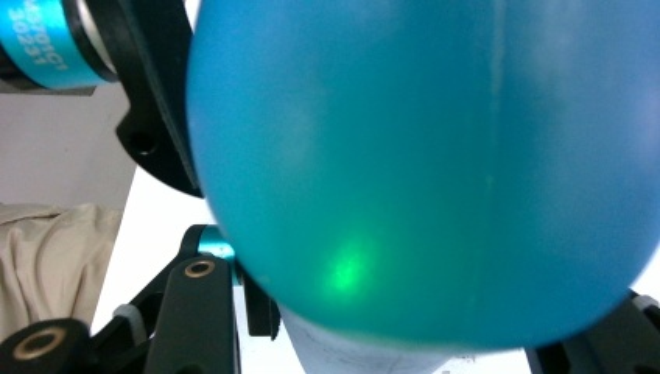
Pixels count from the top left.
[request] the point at (391, 192) further than 2.6 cm from cam
[reply] Yes
[request] Find the distance between the point at (69, 117) and the camera. Report lengths in centimetres. Answer in a sentence.
[reply] The distance from the camera to the point at (69, 117) comes out to 113.9 cm.
[request] Judge whether the point at (16, 106) lies more than 70 cm away from the camera.
[reply] Yes
[request] What distance is the point at (497, 127) from the camera at (centimetres)? Answer in a sentence.
[reply] In this image, the depth of the point at (497, 127) is roughly 4.8 cm.
[request] Identify the one closer to the camera: the point at (94, 147) or the point at (351, 114). Answer in a sentence.
[reply] Between the point at (351, 114) and the point at (94, 147), the nearer to the camera turns out to be the point at (351, 114).
[request] Estimate the distance between the camera and the point at (30, 321). Report lengths in centimetres. Answer in a sentence.
[reply] The point at (30, 321) has a depth from the camera of 34.1 cm.
